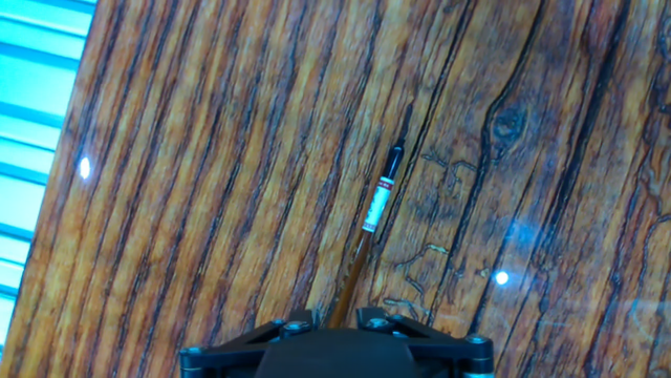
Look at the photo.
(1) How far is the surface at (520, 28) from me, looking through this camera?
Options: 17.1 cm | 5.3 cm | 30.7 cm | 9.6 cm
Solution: 30.7 cm
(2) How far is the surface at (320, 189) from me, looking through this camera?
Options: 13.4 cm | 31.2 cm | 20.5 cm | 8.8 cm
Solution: 31.2 cm
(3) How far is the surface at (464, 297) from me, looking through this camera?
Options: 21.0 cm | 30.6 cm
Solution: 30.6 cm
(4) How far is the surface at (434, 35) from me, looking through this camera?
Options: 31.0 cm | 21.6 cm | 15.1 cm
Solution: 31.0 cm
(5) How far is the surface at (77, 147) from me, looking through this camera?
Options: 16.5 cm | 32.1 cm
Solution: 32.1 cm
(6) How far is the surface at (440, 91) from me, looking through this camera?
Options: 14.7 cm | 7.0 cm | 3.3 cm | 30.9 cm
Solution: 30.9 cm
